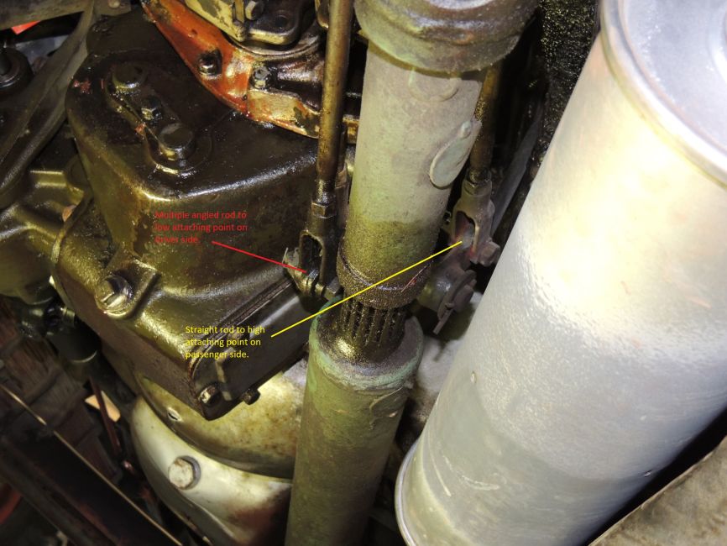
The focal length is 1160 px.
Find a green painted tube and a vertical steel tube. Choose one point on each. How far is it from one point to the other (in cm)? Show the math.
Green painted tube: pixel (346, 433), depth: about 81.5 cm
Vertical steel tube: pixel (404, 170), depth: about 63.5 cm
Difference in the image plane: about 17.3 cm
Depth difference = 81.5 - 63.5 = 18.0 cm
Straight-line distance = sqrt(difference in the image plane^2 + depth difference^2) = sqrt(17.3^2 + 18.0^2) = 25.0 cm
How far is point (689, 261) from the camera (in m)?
0.523
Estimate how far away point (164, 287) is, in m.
0.849
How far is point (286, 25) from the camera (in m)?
0.804
